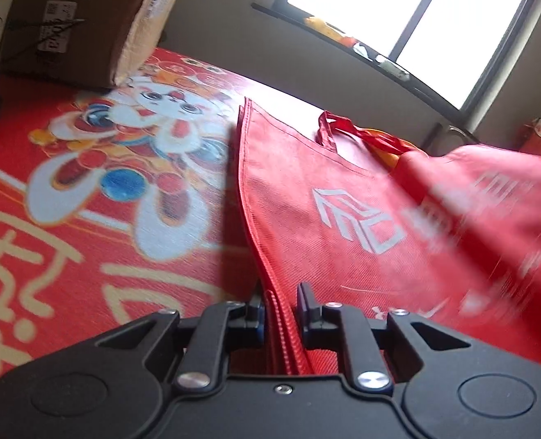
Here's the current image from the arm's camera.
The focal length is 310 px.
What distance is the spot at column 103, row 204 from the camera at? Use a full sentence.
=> The spot at column 103, row 204 has a depth from the camera of 17.4 cm.
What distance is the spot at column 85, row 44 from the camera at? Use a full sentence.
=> The spot at column 85, row 44 has a depth from the camera of 24.3 cm.
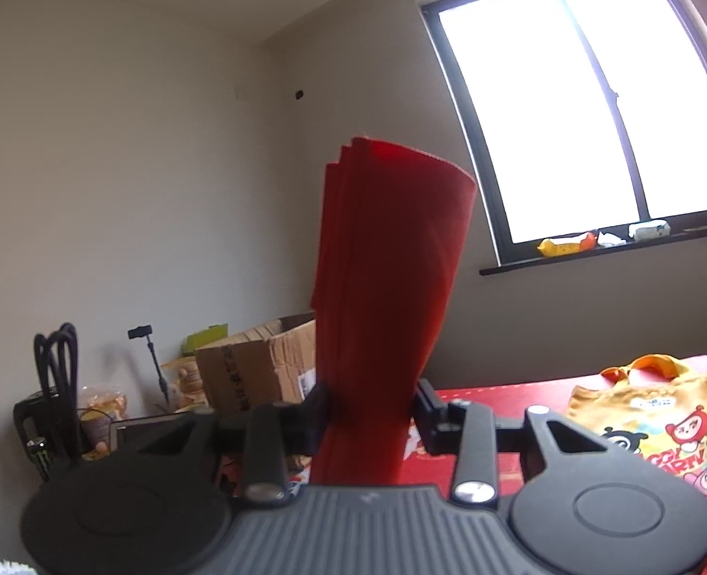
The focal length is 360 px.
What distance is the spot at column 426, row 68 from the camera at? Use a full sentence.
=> The spot at column 426, row 68 has a depth from the camera of 148.3 cm.
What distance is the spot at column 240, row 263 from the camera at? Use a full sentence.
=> The spot at column 240, row 263 has a depth from the camera of 137.9 cm.
